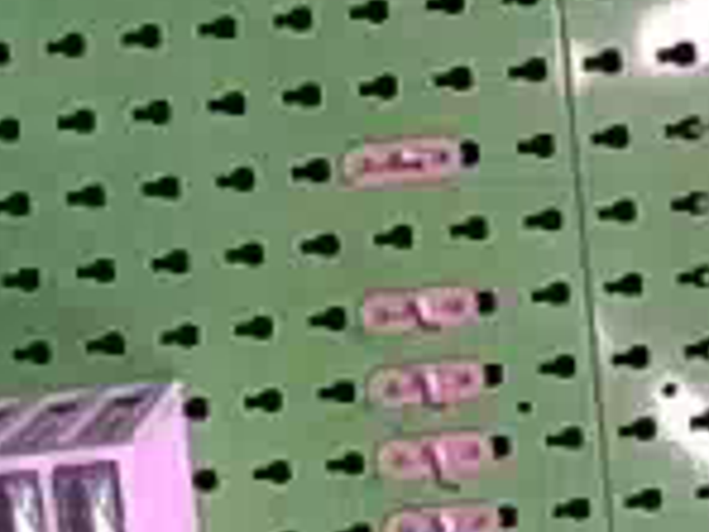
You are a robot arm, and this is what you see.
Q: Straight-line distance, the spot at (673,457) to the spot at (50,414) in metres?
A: 0.409m
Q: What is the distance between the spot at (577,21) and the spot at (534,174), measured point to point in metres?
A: 0.105m
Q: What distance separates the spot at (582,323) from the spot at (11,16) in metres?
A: 0.426m
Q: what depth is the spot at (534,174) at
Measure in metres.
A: 0.681m
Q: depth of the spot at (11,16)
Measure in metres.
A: 0.667m
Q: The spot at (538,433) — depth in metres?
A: 0.704m
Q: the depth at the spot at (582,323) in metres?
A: 0.695m
